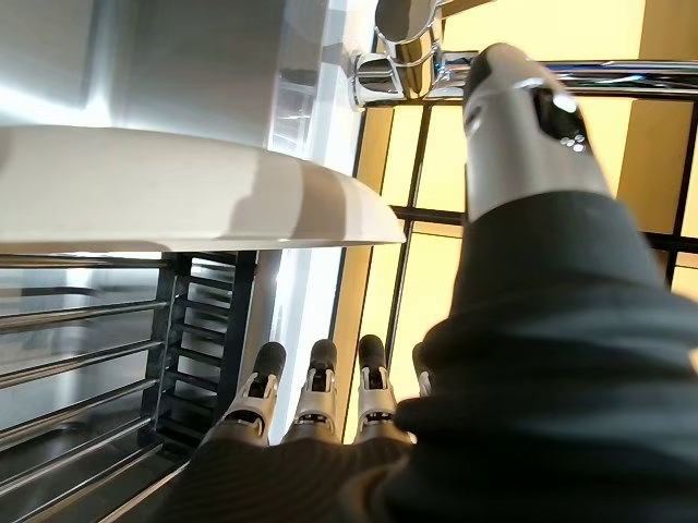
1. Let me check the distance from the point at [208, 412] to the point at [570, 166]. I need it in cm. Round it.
The distance is about 29 cm.
